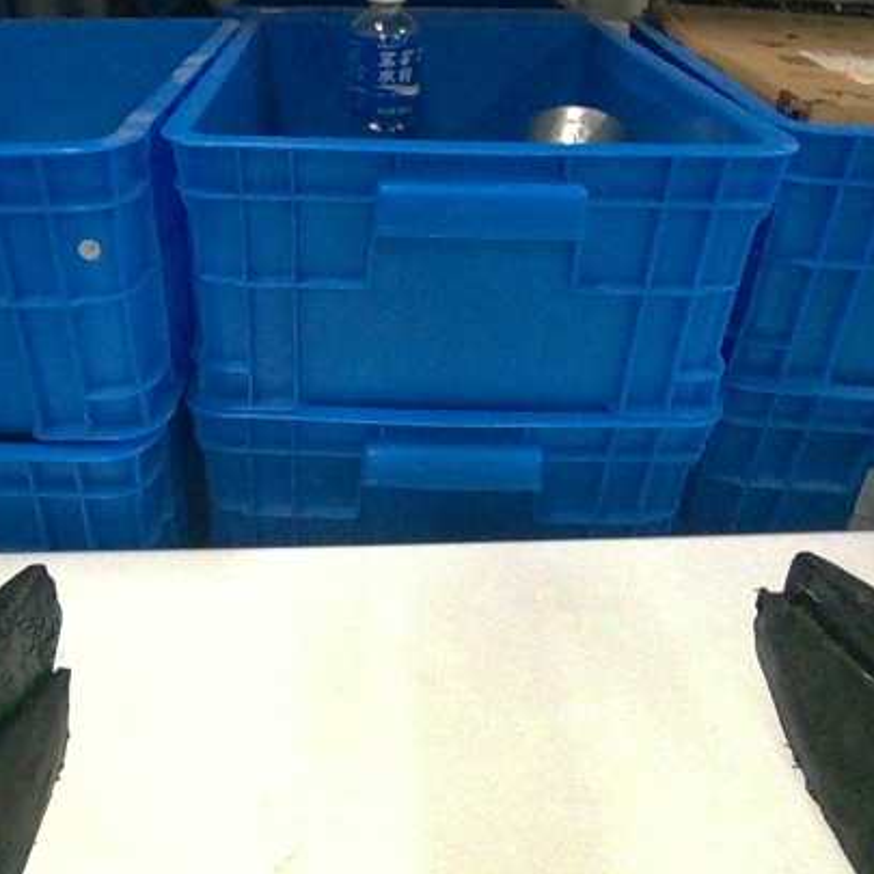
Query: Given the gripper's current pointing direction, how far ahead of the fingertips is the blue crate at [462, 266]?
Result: 13.5 in
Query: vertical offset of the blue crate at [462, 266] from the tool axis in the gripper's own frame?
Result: down by 4.3 in
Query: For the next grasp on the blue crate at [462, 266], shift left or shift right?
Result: right
